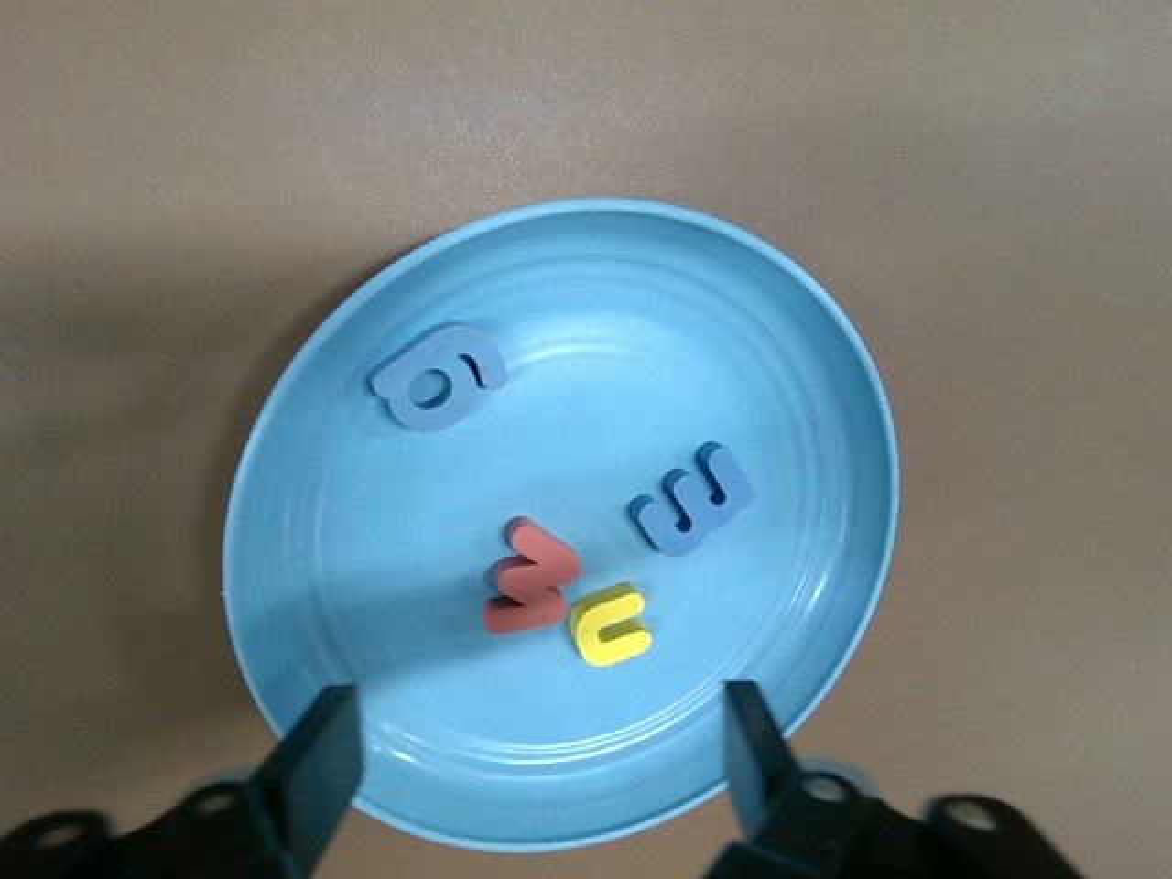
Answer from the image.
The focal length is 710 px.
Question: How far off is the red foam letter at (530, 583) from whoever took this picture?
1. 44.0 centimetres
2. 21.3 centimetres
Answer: 2. 21.3 centimetres

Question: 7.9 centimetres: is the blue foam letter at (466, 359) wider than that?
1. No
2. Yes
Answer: 1. No

